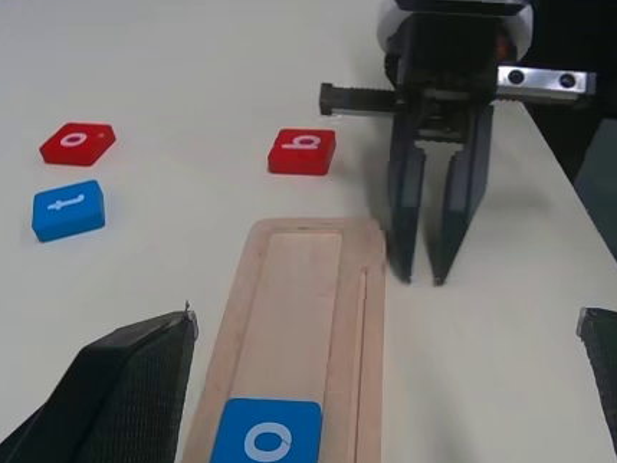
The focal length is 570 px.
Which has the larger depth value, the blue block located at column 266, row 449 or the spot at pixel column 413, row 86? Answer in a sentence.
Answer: Between the blue block located at column 266, row 449 and the spot at pixel column 413, row 86, the one lying at greater depth is the spot at pixel column 413, row 86.
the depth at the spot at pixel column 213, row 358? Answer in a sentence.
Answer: Along the camera's viewing axis, the spot at pixel column 213, row 358 is 192 mm out.
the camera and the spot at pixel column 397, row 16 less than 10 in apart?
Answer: yes
